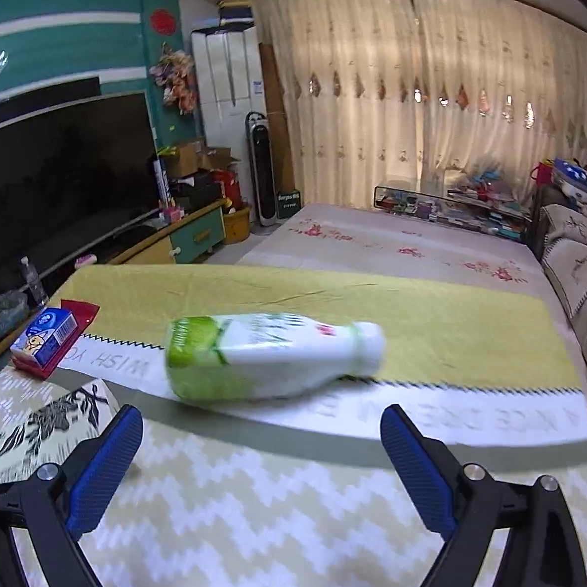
Sorting items by how far they are from the camera, farthest first, does the TV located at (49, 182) come after the bottle located at (240, 355)?
=> No.
In a nearest-first ordering of the TV and the bottle located at (240, 355) by distance from the camera, would placing the bottle located at (240, 355) second be wrong or correct?
=> Wrong.
Should the operator aim the camera further right or left to push the TV out of the frame sooner?
=> Right.
If someone behind the camera can't find the TV, should I say check to the right or left of the bottle located at (240, 355)?
=> Left.
With y measured upward from the image's bottom edge, which of the TV or the bottle located at (240, 355) comes first when sorting by y ascending?
=> The bottle.
